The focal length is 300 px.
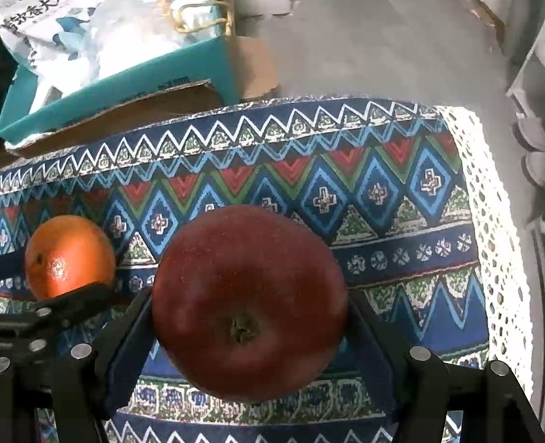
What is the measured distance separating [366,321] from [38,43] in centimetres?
50.4

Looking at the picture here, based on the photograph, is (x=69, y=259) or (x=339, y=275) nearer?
(x=339, y=275)

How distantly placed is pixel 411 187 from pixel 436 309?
76mm

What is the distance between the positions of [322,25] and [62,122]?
84.8cm

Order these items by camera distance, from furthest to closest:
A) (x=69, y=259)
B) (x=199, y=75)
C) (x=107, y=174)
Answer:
(x=199, y=75) > (x=107, y=174) > (x=69, y=259)

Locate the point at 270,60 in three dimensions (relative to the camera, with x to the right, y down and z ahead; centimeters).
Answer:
(0.0, -27.5, 46.3)

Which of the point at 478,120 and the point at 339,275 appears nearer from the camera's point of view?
the point at 339,275

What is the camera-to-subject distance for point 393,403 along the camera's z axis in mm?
64

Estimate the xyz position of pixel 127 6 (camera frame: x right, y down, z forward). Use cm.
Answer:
(-16.5, -25.4, 25.5)

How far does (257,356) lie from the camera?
0.290 ft

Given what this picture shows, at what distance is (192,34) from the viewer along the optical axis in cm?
27.2

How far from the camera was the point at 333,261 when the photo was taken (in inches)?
4.04

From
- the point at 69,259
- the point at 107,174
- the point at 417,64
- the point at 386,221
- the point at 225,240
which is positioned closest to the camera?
the point at 225,240

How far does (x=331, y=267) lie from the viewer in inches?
3.95

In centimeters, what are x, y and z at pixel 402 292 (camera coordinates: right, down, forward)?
(7.6, 4.1, 16.2)

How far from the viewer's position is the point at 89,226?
6.38 inches

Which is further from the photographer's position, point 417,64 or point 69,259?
point 417,64

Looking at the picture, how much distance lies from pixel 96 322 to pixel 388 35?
103.7 centimetres

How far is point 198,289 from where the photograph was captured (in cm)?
8.8

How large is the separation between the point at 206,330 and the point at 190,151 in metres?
0.138

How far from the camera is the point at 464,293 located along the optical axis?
0.486 ft

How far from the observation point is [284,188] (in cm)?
18.9

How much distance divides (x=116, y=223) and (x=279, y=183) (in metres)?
0.120
